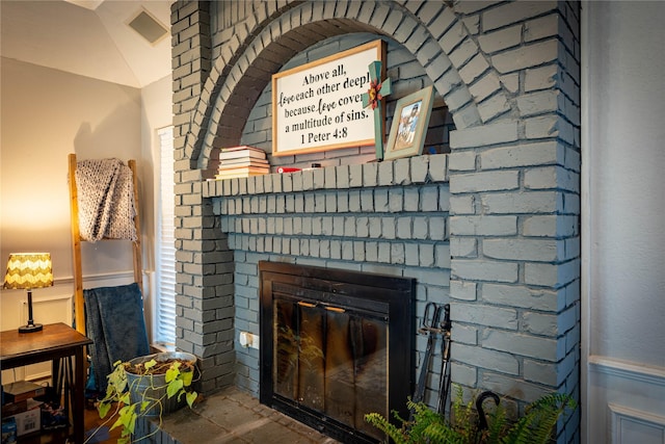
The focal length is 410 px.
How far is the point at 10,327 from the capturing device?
3.17 meters

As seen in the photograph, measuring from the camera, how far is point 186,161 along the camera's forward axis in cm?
269

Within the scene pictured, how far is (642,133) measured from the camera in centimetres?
144

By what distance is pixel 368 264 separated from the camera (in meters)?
2.03

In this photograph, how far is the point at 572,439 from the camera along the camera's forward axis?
1510 millimetres

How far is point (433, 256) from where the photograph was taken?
1.75 m

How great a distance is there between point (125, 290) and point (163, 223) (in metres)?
0.66

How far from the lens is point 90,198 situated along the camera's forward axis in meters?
3.44

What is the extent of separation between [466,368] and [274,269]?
1.25 metres

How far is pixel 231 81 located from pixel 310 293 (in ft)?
4.39

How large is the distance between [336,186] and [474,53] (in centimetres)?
78

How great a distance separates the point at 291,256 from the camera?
7.86 ft

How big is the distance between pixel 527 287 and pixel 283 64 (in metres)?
1.84

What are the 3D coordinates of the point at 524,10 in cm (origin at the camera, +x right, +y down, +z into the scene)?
(64, -71, 138)

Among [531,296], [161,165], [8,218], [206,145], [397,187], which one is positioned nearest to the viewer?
[531,296]

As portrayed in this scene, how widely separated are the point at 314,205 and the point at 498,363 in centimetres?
110

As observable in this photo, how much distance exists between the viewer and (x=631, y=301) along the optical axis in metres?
1.48

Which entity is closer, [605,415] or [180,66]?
[605,415]

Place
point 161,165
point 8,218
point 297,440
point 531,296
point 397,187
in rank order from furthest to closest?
point 161,165 → point 8,218 → point 297,440 → point 397,187 → point 531,296

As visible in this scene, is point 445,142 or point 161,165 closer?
point 445,142

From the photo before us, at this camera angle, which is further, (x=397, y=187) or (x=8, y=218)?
(x=8, y=218)

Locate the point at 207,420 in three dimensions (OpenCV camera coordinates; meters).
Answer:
(-0.70, 1.11, 2.30)

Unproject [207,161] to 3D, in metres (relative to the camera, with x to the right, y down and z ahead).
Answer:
(-0.79, -0.38, 2.62)
